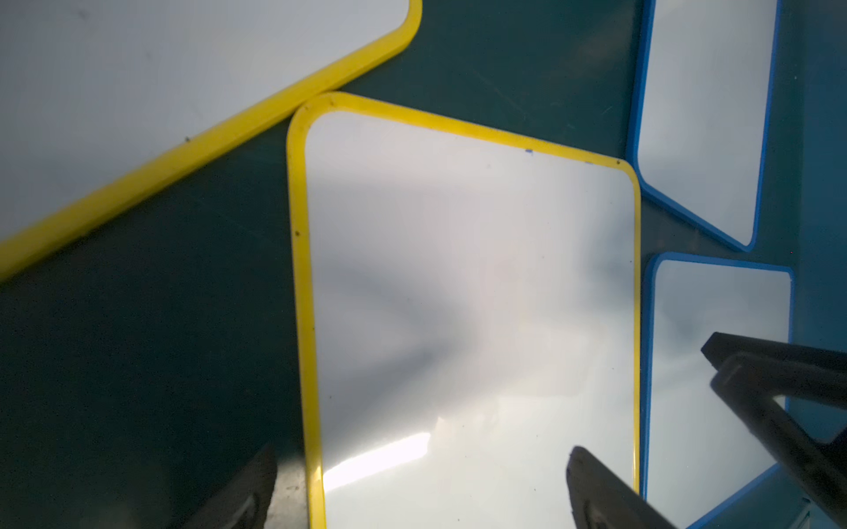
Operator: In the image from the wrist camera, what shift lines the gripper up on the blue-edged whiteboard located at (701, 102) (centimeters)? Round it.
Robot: 22 to the right and 10 up
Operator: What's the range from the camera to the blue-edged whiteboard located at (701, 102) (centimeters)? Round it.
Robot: 23
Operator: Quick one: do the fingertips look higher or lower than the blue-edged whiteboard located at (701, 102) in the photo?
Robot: lower
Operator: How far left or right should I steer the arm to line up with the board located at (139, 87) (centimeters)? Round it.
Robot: 8 to the left
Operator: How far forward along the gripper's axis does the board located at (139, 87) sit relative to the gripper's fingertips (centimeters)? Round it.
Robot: 4
